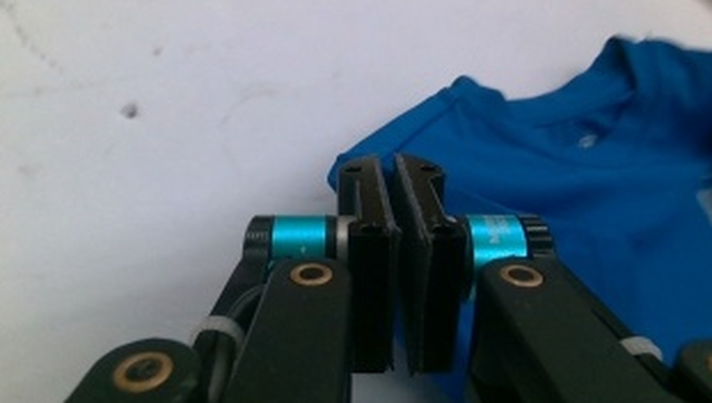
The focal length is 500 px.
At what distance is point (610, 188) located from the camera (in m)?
0.216

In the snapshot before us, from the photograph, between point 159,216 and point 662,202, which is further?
point 662,202

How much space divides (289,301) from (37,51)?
0.148m

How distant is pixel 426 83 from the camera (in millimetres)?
229

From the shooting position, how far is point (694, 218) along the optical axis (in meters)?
0.236

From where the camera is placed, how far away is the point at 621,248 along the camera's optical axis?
196mm

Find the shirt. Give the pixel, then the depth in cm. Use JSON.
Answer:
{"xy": [600, 184], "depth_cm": 21.4}

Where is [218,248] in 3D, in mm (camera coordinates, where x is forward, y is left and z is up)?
(142, 40, -14)

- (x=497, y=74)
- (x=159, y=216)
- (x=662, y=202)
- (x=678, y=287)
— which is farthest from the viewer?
(x=497, y=74)

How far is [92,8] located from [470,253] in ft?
0.568

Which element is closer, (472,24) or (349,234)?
(349,234)

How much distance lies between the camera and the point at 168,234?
139mm

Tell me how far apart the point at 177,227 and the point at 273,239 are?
2.52 inches

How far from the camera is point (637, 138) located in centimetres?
25.7

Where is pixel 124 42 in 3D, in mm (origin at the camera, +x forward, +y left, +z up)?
(177, 84, 58)

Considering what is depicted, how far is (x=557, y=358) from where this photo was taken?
5.9 cm

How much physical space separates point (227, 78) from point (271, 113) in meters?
0.022

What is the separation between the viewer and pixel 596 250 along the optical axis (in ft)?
0.628
